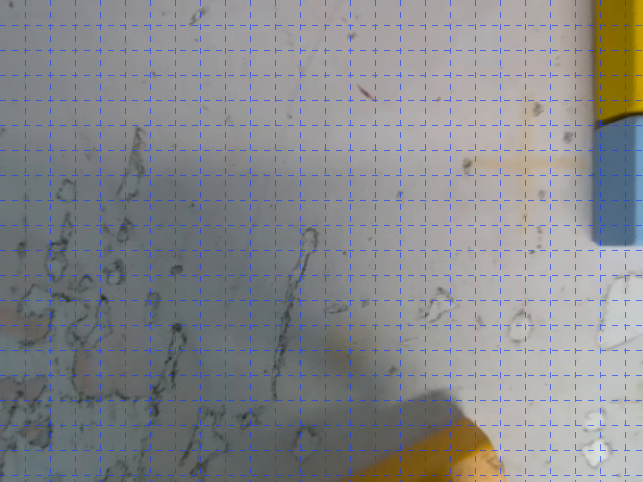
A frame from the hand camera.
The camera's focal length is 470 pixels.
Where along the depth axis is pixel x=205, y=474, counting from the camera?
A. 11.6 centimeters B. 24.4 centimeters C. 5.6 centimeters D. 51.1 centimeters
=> A.
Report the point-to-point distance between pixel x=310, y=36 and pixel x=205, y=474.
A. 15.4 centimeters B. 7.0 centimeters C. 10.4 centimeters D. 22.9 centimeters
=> C.
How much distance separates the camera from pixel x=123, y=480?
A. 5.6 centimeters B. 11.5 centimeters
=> B.
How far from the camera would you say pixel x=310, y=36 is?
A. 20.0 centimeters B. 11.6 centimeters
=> B.
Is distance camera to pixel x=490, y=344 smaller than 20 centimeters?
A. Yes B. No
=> A.
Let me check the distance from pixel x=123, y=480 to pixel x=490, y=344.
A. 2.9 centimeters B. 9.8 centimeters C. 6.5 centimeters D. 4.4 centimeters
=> B.
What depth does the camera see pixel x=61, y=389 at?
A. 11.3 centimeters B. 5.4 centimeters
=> A.
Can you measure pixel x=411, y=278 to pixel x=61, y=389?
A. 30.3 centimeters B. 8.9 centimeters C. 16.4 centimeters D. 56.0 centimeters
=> B.
